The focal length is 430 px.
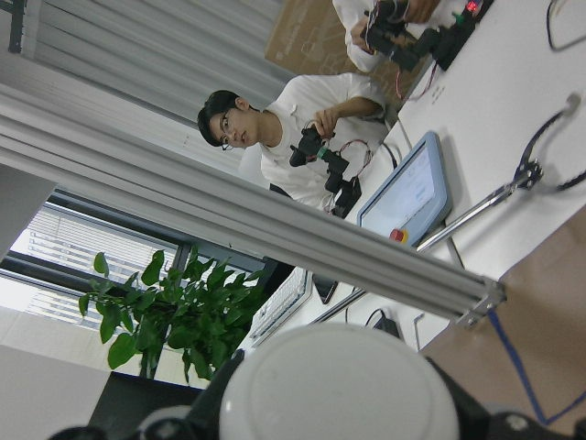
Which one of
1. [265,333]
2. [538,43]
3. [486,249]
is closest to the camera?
[486,249]

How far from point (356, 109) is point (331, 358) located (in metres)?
1.319

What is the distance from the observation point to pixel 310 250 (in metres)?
0.442

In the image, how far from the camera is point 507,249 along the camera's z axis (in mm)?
618

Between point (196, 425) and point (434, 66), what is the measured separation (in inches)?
41.42

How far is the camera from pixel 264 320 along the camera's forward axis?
146.1 centimetres

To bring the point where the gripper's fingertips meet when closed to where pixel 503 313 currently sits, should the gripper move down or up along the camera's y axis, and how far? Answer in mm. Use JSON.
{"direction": "down", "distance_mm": 50}

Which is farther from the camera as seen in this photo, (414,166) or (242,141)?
(242,141)

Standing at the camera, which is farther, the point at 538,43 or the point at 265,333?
the point at 265,333

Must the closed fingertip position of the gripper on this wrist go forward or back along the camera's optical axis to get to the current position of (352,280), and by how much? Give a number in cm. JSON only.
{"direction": "forward", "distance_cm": 30.8}

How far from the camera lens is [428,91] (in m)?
1.007

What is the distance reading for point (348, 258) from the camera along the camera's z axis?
44.7 cm

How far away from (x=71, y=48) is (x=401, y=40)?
9.723 feet

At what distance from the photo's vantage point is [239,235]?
16.92 inches

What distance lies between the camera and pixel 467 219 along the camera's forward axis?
672mm

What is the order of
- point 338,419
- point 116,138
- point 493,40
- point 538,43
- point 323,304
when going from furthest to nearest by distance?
point 323,304 → point 493,40 → point 538,43 → point 116,138 → point 338,419

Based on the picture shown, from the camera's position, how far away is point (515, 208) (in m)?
0.632

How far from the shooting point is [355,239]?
43.8 centimetres

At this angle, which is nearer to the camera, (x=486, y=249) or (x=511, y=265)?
(x=511, y=265)

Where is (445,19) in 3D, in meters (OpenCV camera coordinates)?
(0.370, -0.492, 1.044)

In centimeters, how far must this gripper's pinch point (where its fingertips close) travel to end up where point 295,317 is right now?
114.5

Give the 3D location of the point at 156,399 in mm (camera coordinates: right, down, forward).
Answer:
(-317, 409, 971)

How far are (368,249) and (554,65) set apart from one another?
47.5cm

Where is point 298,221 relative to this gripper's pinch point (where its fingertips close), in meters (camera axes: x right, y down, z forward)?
(-0.008, -0.056, 0.263)

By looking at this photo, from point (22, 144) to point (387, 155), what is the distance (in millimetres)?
869

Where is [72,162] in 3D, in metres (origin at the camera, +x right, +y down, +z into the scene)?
(-0.195, -0.050, 0.373)
